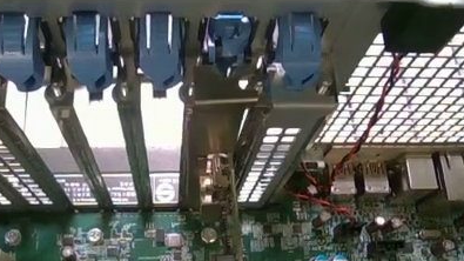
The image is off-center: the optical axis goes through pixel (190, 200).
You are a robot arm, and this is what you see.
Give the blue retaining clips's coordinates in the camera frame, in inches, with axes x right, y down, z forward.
(-0.3, -1.7, 5.1)
